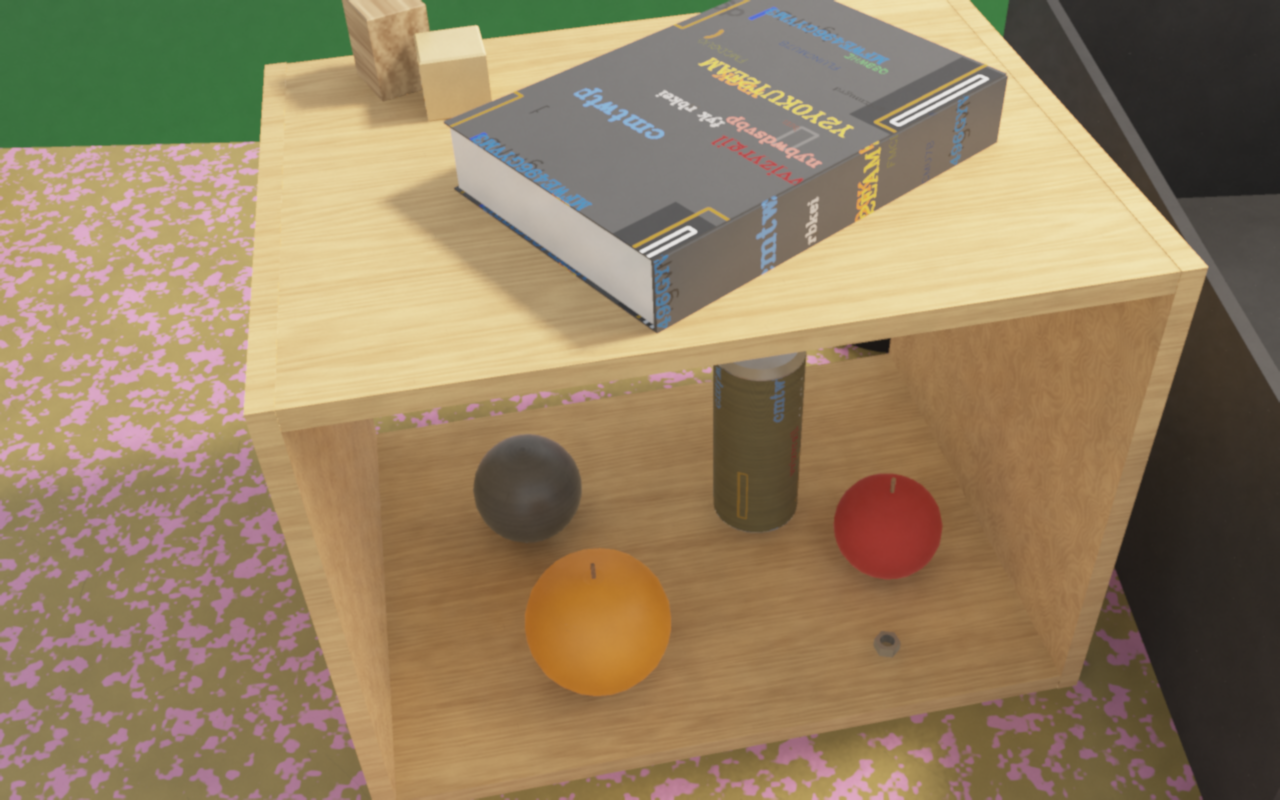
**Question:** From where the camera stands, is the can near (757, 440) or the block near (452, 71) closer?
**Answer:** The block.

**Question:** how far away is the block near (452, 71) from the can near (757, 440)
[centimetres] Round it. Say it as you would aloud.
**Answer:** Twenty-seven centimetres.

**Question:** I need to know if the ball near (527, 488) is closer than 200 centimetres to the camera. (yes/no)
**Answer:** Yes.

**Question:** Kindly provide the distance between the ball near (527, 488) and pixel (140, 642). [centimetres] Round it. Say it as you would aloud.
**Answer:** Twenty-five centimetres.

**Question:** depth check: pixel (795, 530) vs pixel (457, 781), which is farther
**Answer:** Pixel (795, 530).

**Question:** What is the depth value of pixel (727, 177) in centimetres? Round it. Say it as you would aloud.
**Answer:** Fifty-three centimetres.

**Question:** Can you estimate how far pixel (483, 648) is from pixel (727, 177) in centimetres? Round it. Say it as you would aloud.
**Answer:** Thirty-four centimetres.

